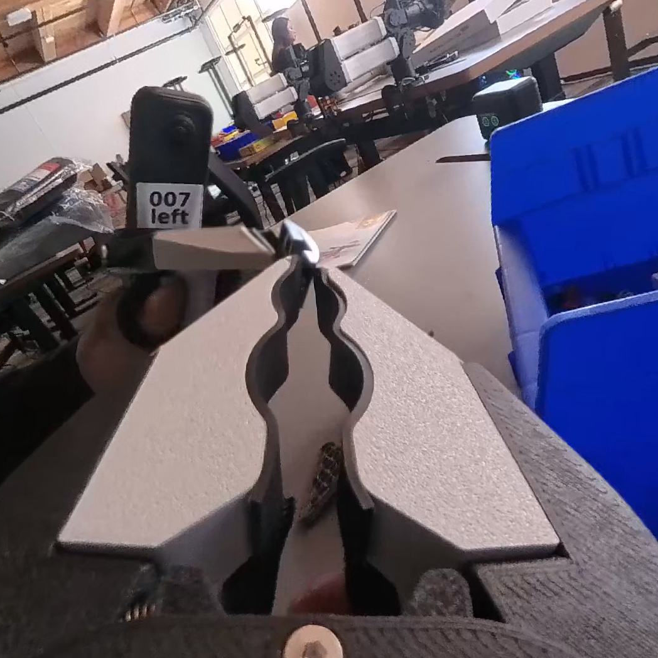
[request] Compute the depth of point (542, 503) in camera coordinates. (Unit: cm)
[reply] 7.3 cm
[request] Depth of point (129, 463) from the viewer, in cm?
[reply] 7.5 cm
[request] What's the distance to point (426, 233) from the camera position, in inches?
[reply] 19.4 in
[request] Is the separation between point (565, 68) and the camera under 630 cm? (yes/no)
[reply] Yes
